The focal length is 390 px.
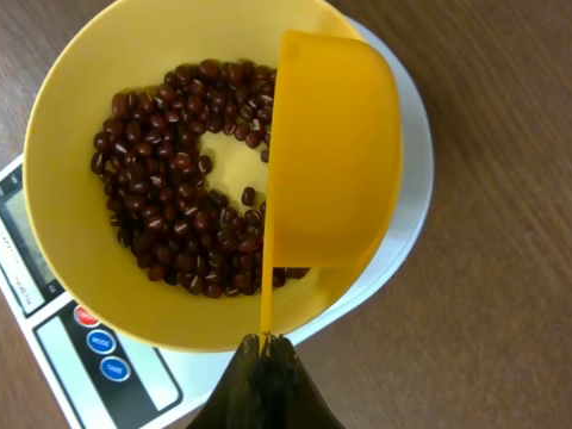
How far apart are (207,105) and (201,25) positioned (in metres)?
0.03

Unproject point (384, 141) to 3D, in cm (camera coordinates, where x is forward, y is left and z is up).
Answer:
(10.0, -2.5, 1.9)

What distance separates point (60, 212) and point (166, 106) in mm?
57

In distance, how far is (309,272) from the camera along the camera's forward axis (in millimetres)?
143

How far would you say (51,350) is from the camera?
184 millimetres

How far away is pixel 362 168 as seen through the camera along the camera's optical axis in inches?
3.89

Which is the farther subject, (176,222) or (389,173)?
(176,222)

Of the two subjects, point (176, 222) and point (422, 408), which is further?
point (422, 408)

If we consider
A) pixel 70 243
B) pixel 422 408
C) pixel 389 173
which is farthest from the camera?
pixel 422 408

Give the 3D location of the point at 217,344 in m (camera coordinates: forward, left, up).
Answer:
(0.119, 0.021, -0.040)

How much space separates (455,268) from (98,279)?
15.7 cm

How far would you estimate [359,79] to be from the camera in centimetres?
9.9

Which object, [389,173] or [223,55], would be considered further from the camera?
[223,55]

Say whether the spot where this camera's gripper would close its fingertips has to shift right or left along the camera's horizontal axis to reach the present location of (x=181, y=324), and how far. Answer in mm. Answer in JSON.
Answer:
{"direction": "left", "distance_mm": 30}

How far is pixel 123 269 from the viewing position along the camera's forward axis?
13.9 cm

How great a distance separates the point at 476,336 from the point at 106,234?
6.70 inches

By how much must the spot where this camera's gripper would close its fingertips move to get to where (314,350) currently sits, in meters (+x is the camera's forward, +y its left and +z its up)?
(0.095, -0.018, -0.032)

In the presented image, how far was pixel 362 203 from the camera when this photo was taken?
0.10 m

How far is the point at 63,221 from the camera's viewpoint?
0.426ft

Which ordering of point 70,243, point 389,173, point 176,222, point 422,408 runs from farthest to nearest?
point 422,408 → point 176,222 → point 70,243 → point 389,173

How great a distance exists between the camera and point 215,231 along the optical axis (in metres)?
0.15

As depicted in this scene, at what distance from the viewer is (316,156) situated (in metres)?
0.10

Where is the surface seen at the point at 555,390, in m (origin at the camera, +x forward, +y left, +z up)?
(0.180, -0.123, -0.080)

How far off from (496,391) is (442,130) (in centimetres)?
12.6

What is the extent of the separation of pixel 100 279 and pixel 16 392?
131 millimetres

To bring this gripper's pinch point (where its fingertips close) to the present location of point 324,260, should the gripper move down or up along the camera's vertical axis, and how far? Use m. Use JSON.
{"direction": "up", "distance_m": 0.022}

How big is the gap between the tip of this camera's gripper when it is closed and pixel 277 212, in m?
0.04
